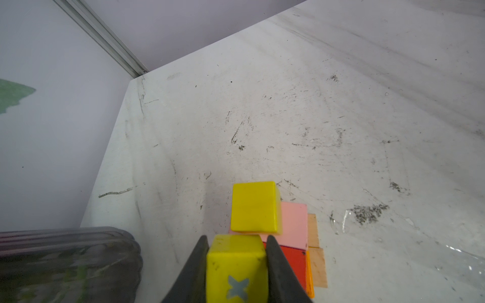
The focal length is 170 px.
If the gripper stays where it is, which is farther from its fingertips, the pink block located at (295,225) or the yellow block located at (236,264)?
pink block

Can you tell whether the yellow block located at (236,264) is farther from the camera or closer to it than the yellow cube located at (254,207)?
closer

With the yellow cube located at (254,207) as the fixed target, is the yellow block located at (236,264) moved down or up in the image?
up

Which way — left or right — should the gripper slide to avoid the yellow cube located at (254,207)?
left

